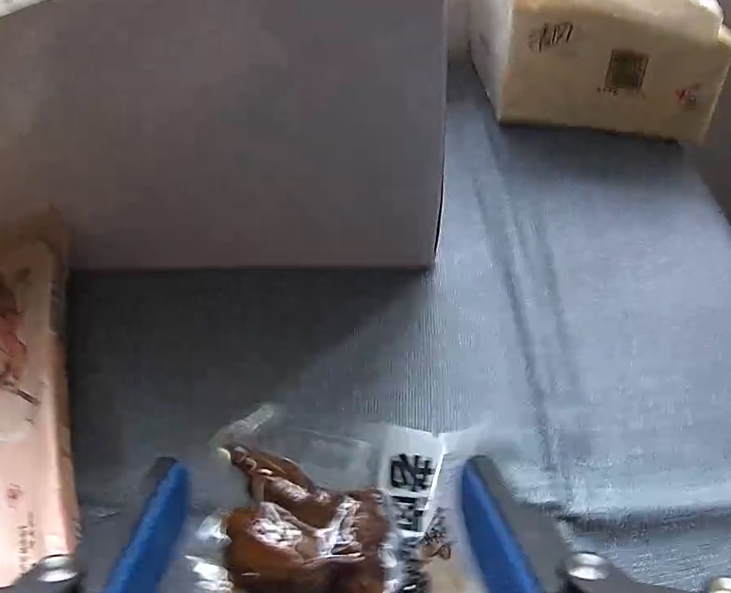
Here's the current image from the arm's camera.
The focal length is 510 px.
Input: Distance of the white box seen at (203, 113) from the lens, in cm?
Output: 14.2cm
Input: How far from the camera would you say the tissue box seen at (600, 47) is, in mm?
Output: 217mm
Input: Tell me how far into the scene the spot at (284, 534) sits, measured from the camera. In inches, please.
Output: 4.4in
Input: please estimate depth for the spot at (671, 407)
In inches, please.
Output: 6.0in
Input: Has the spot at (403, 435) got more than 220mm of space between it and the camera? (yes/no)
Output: no
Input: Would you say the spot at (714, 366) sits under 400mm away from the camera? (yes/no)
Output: yes
